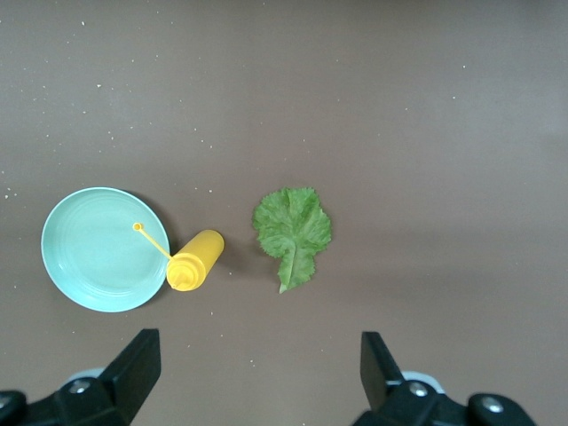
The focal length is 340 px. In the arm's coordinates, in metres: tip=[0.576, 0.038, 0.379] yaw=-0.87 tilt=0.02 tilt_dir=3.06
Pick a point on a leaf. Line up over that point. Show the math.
Leaf: at (290, 221)
Going straight down, the gripper lands at: (280, 222)
Offset right in the picture ≈ 0.016 m
Offset up in the picture ≈ 0.001 m
Picture right, in the arm's axes = (cos(yaw), sin(yaw)) = (cos(-0.87), sin(-0.87)) = (0.645, -0.764)
Picture up, in the arm's axes = (-sin(yaw), cos(yaw)) = (0.764, 0.645)
Move = offset right × picture right + offset up × picture up = 0.016 × (0.645, -0.764) + 0.001 × (0.764, 0.645) = (0.011, -0.012) m
New position = tip + move = (0.576, 0.038) + (0.011, -0.012) = (0.587, 0.026) m
Length of the move = √(0.011² + (-0.012)²) = 0.016 m
Lined up before the move (within 0.02 m)? 0.016 < 0.02, so yes
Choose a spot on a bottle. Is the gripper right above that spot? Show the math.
Bottle: at (188, 268)
Going straight down, the gripper lands at: (280, 222)
Offset right in the picture ≈ -0.103 m
Offset up in the picture ≈ -0.032 m
Picture right, in the arm's axes = (cos(yaw), sin(yaw)) = (cos(-0.87), sin(-0.87)) = (0.645, -0.764)
Picture up, in the arm's axes = (-sin(yaw), cos(yaw)) = (0.764, 0.645)
Move = offset right × picture right + offset up × picture up = -0.103 × (0.645, -0.764) + (-0.032) × (0.764, 0.645) = (-0.091, 0.058) m
New position = tip + move = (0.576, 0.038) + (-0.091, 0.058) = (0.485, 0.096) m
Length of the move = √((-0.091)² + 0.058²) = 0.108 m
Lined up (within 0.02 m)? 0.108 ≥ 0.02, so no
